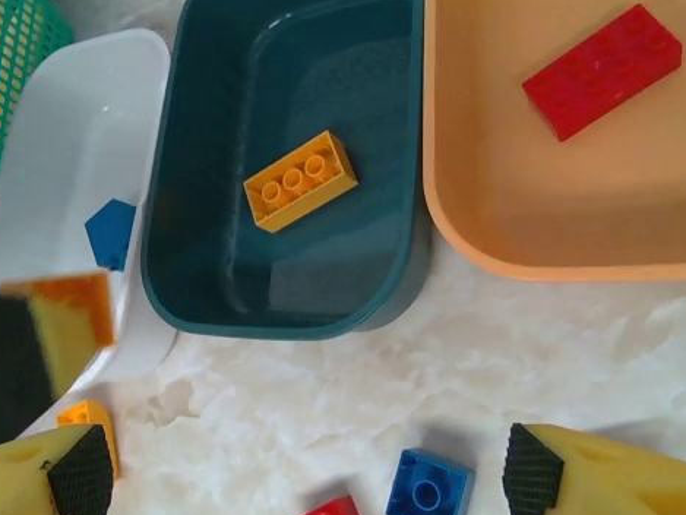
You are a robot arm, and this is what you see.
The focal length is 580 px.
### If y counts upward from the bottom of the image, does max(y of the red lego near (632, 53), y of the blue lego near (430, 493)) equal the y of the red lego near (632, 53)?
Yes.

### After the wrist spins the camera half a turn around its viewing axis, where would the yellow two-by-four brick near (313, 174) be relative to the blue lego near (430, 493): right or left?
Right.

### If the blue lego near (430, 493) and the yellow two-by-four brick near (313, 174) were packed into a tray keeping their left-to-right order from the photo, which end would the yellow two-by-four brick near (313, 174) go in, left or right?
Left.

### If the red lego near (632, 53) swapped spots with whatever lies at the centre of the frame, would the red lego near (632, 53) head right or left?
Left.

